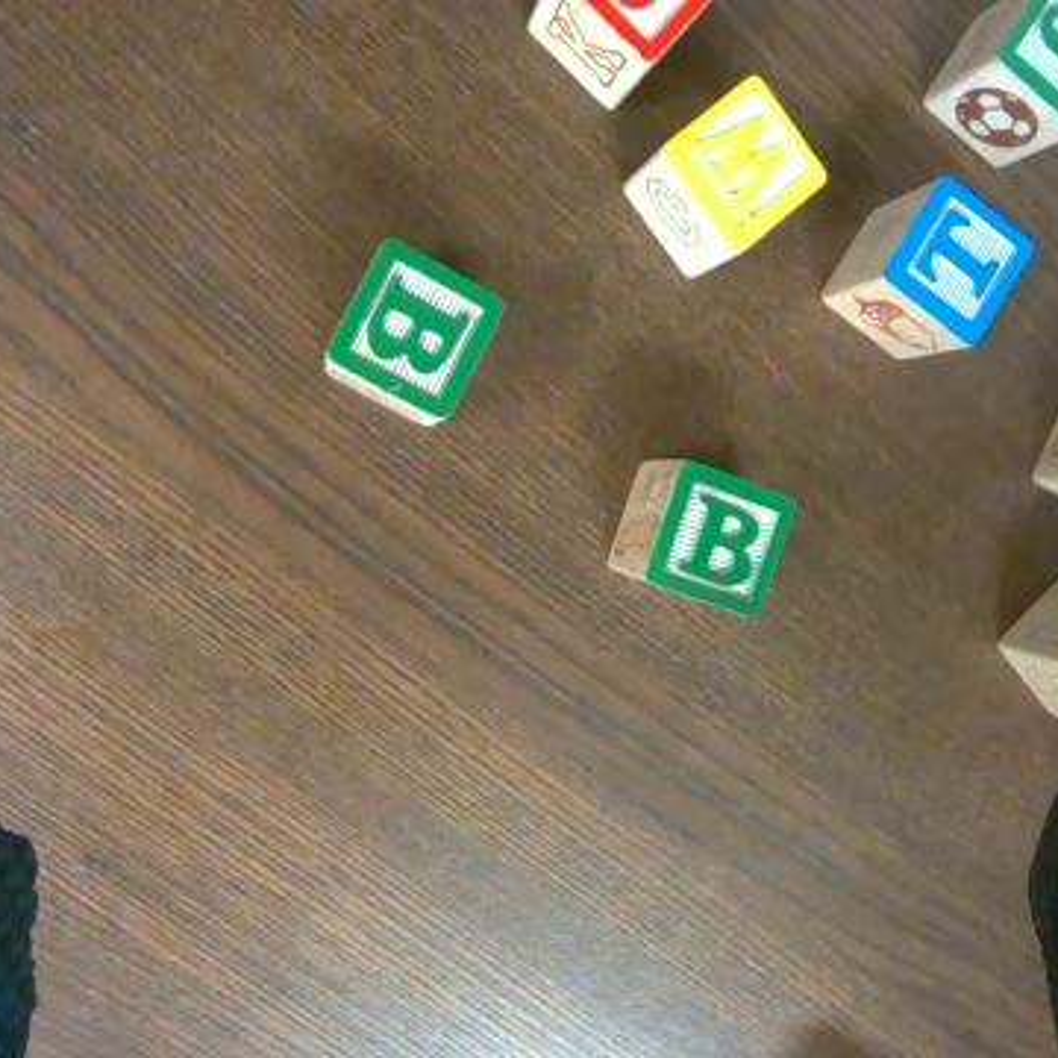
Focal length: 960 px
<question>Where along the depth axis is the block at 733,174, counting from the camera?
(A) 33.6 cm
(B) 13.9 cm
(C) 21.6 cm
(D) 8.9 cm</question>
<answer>(C) 21.6 cm</answer>
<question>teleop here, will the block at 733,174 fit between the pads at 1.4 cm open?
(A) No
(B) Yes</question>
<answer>(A) No</answer>
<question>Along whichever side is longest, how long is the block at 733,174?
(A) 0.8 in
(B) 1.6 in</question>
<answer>(B) 1.6 in</answer>
